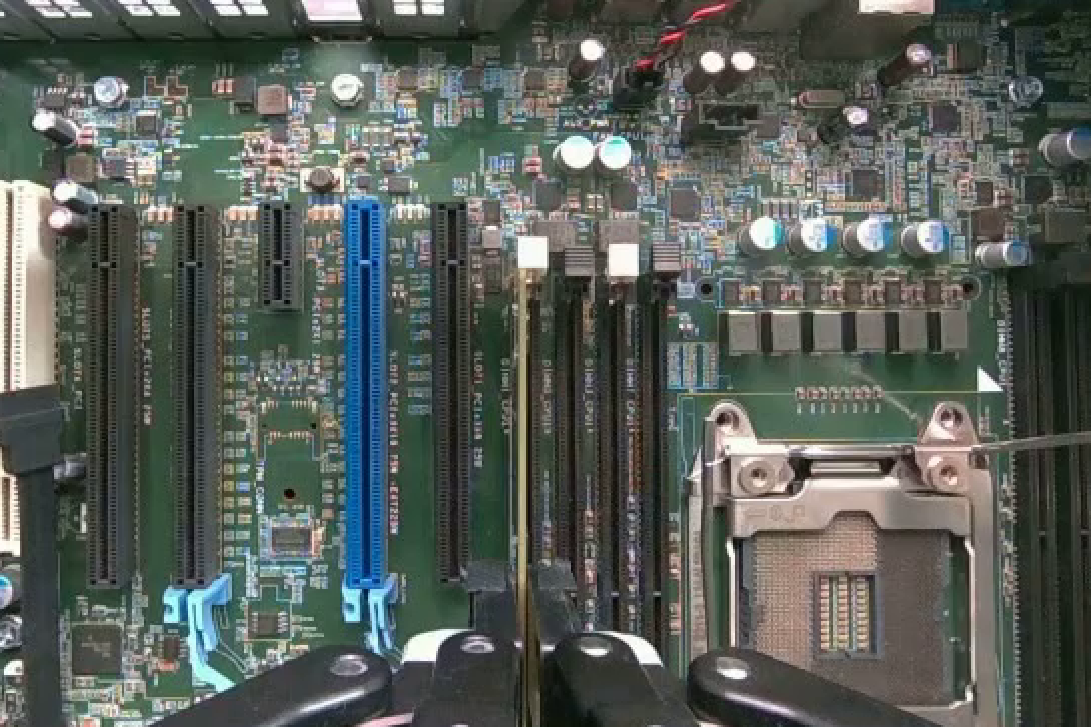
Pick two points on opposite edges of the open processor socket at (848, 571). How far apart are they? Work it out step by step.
Real span ≈ 6.7 cm
Opposite edges: (725, 571), (993, 571)
Span in pixels = 993 - 725 = 268 px
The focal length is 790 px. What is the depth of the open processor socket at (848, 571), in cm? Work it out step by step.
Depth = focal length * real span / span in pixels = 790 * 6.7 / 268 = 19.8 cm
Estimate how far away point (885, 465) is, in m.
0.191
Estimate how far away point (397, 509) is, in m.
0.193
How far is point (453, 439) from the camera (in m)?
0.188
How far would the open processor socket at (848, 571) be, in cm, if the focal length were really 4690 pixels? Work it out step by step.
Depth = focal length * real span / span in pixels = 4690 * 6.7 / 268 = 117.2 cm
